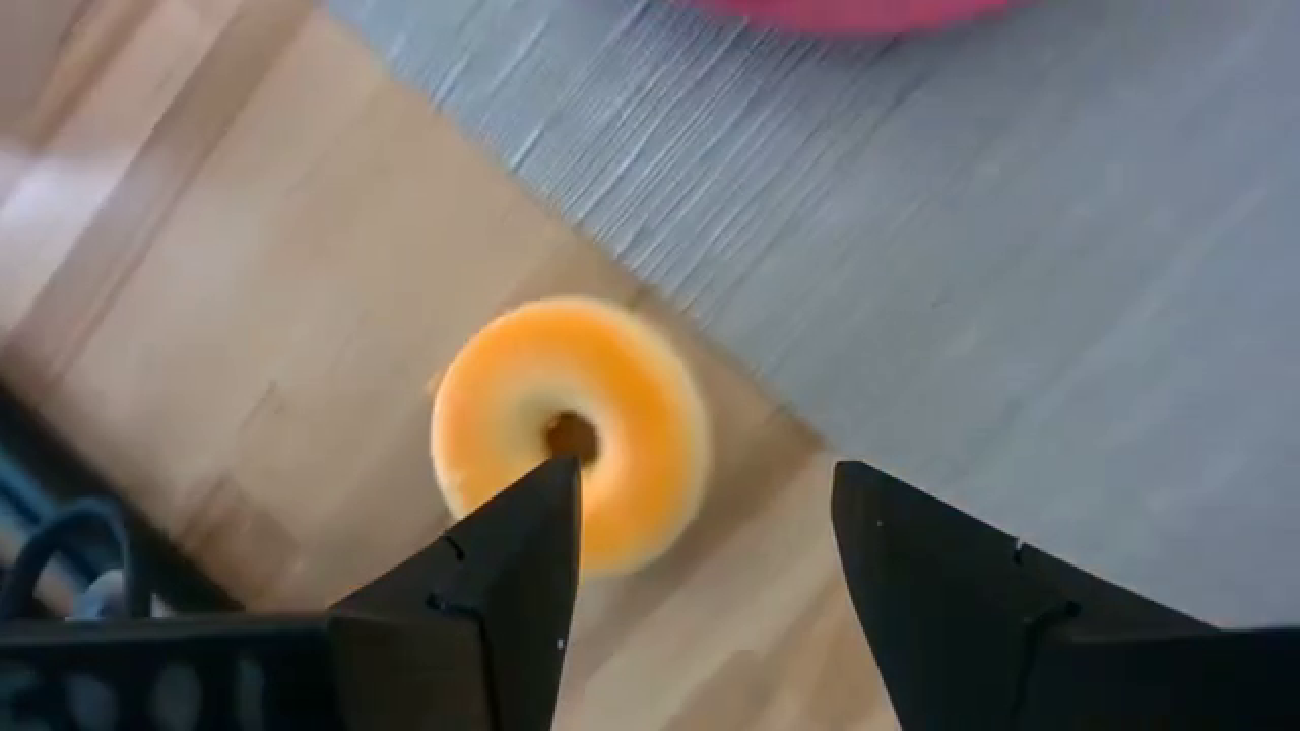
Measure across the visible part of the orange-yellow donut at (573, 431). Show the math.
Actual size ≈ 9.2 cm
Edge pixels: (448, 370), (702, 487)
Size in the image = √((702 − 448)² + (487 − 370)²) = 280 px
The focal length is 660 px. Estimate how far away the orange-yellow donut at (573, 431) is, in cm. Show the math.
Distance = focal length × actual size / size in the image = 660 × 9.2 / 280 = 21.7 cm
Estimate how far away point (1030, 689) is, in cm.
6.2
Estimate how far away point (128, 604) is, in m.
0.222
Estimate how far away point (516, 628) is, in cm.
7.0
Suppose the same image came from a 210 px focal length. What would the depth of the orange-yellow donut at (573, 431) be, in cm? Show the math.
Distance = focal length × actual size / size in the image = 210 × 9.2 / 280 = 6.9 cm
